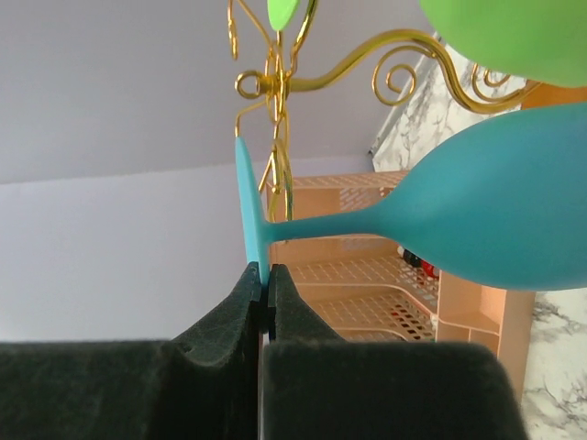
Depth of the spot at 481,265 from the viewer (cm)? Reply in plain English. Estimated at 14.6 centimeters.
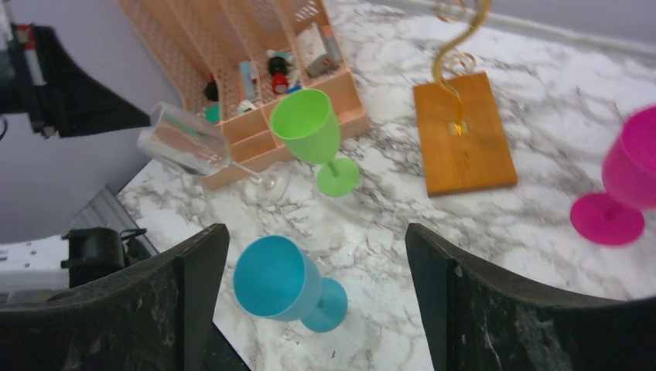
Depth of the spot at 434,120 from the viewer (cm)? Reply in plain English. Estimated at 53.7 centimeters.
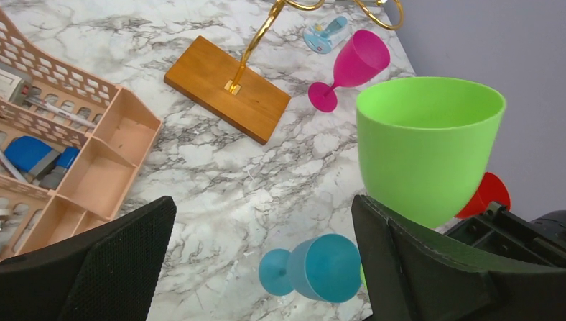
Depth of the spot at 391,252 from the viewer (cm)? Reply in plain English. Estimated at 10.2 centimeters.
